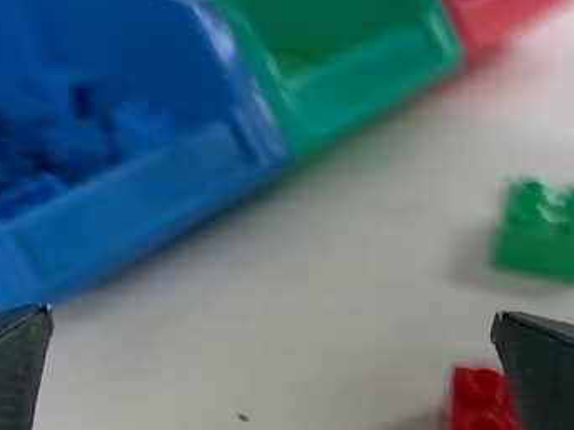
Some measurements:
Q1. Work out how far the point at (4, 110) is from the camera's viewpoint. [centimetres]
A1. Somewhere near 30.0 cm.

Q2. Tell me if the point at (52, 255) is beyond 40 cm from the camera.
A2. no

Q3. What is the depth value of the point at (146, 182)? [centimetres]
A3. Maybe 21.6 cm.

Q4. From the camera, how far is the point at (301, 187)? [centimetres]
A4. Approximately 28.4 cm.

